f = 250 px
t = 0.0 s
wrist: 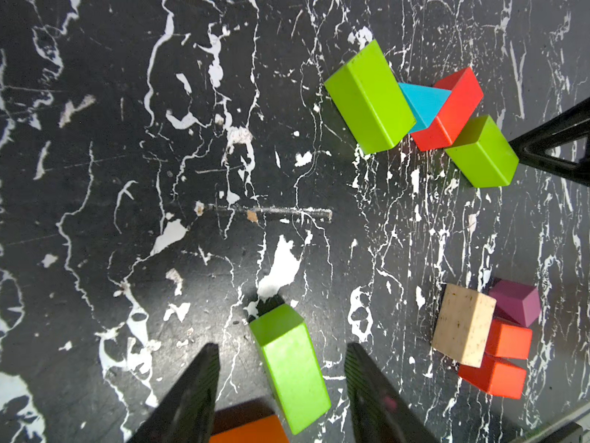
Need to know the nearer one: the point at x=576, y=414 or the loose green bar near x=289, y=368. The loose green bar near x=289, y=368.
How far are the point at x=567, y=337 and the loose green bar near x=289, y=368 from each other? 0.449 m.
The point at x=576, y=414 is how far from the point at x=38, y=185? 0.668 m.
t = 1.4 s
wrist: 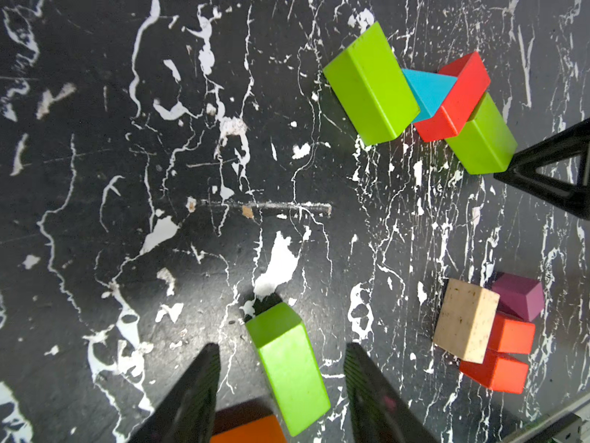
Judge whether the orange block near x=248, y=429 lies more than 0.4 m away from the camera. No.
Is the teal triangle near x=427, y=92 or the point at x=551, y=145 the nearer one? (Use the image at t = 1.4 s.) The teal triangle near x=427, y=92.
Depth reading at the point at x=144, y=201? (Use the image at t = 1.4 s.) 0.127 m.
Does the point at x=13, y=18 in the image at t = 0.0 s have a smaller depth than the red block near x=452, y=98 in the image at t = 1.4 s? Yes.
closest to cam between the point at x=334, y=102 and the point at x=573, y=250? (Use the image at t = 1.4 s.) The point at x=334, y=102.
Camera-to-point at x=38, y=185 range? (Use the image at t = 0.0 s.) 0.113 m.
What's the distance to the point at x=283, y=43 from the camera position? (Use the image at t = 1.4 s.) 0.153 m.
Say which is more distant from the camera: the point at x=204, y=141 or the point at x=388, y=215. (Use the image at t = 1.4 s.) The point at x=388, y=215.
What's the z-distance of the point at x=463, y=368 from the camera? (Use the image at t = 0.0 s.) 0.256 m.
